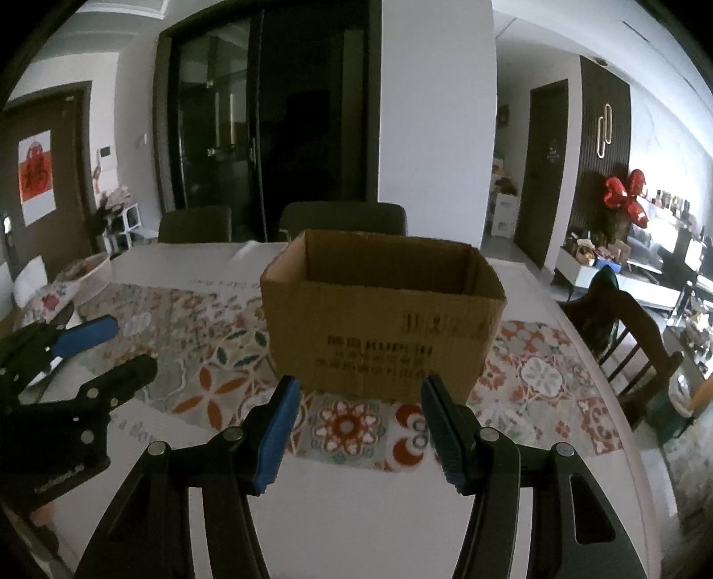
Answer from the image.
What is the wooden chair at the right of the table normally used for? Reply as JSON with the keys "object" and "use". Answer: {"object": "chair", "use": "sitting on"}
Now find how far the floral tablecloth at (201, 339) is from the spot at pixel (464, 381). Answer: 396 mm
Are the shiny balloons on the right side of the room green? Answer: No, they're red.
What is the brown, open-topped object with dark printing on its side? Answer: It is a cardboard box.
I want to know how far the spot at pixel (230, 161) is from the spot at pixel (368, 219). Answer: 1313 mm
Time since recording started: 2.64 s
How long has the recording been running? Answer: The recording has been running for 2.64 s.
